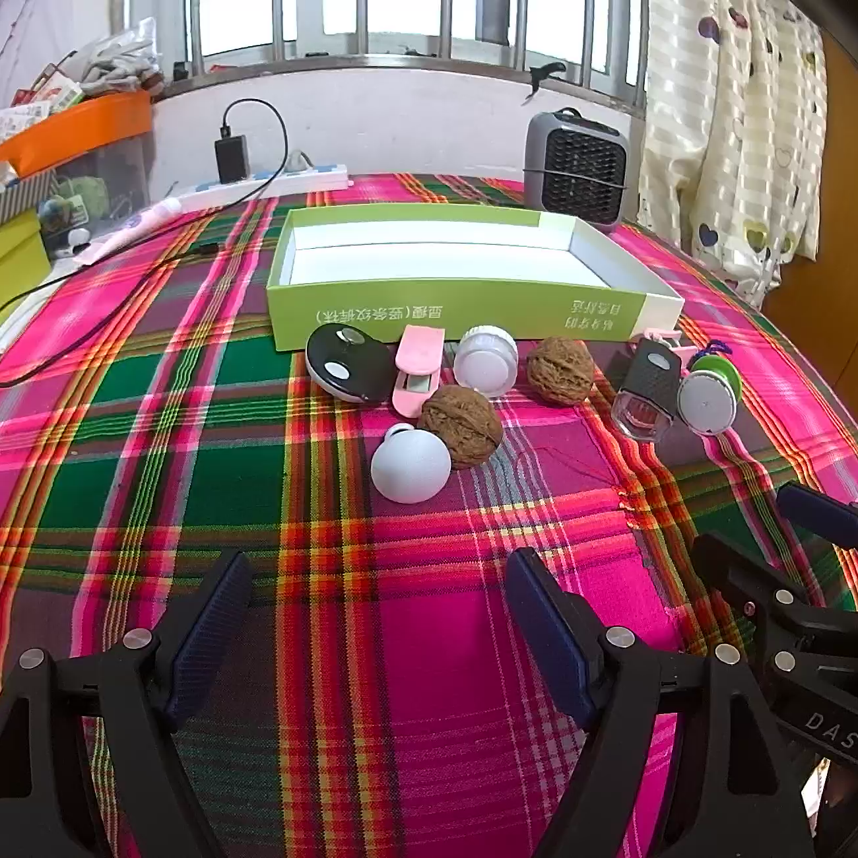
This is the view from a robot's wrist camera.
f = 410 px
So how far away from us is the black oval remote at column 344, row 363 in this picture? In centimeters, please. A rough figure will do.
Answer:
16 centimeters
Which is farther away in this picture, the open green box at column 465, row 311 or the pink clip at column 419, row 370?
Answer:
The open green box
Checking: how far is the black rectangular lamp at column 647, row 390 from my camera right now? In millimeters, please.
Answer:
145 millimeters
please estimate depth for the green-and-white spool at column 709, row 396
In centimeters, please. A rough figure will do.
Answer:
15 centimeters
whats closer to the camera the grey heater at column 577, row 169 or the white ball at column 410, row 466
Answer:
The white ball
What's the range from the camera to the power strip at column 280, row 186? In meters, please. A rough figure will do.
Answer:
0.43 meters
